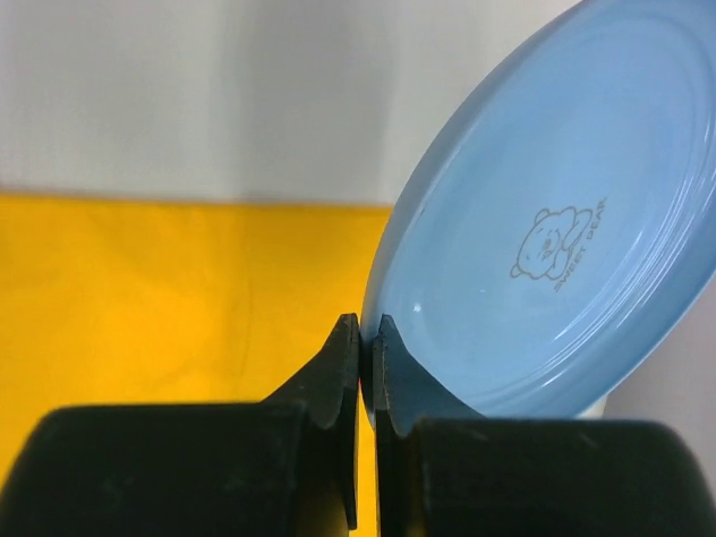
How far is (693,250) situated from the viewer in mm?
212

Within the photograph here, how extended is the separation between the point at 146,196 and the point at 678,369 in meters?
0.753

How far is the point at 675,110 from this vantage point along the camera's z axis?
0.163 meters

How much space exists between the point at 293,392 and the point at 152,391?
200mm

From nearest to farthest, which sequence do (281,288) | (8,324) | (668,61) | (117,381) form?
(668,61) < (8,324) < (117,381) < (281,288)

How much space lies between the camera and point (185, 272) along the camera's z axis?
0.797 feet

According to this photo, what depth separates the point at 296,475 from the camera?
0.035m

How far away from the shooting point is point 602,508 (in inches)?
1.12

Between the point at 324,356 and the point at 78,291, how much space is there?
16.9 cm

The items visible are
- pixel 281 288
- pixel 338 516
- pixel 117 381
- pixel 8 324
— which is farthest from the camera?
pixel 281 288

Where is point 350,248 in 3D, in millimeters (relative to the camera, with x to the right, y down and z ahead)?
(-5, -14, 306)

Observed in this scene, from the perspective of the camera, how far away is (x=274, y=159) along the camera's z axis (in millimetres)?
257

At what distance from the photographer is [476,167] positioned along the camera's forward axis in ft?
0.445

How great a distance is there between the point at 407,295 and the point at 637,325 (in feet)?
0.490

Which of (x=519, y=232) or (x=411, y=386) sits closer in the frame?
(x=411, y=386)

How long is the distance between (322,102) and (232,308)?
13.5cm

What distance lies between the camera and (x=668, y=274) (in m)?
0.216

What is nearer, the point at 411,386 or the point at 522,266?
the point at 411,386

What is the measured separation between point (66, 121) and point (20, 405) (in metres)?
0.136

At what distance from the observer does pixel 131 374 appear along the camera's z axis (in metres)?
0.239

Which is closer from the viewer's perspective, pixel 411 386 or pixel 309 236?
pixel 411 386

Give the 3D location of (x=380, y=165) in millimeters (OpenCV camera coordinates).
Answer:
(15, -70, 304)

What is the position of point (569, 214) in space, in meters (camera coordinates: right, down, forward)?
(0.083, -0.021, 0.172)
